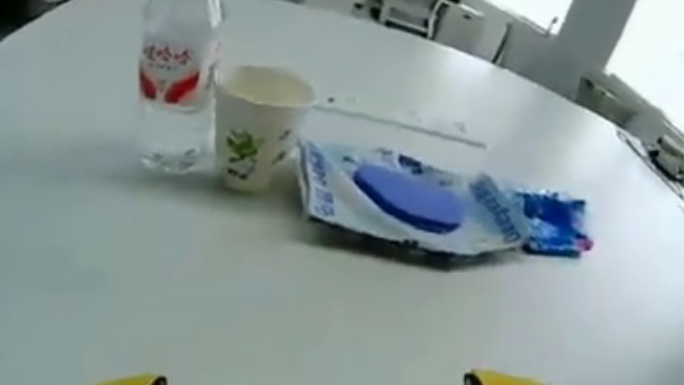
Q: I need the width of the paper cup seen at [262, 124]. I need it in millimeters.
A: 57 mm
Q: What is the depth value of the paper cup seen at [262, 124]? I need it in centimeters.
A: 24.6 cm
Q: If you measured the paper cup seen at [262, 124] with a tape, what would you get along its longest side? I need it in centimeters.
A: 9.3 cm
